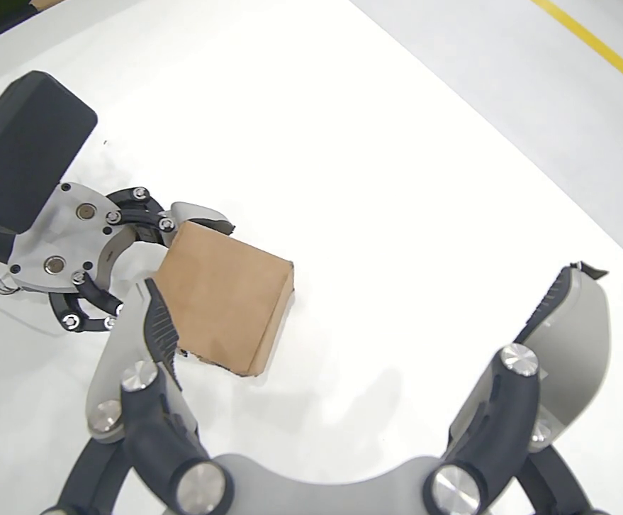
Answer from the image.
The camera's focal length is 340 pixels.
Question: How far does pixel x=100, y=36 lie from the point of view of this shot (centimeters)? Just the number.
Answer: 40.2

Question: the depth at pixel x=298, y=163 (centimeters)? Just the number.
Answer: 35.3

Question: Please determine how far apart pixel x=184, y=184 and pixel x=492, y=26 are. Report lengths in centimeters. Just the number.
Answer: 162.6

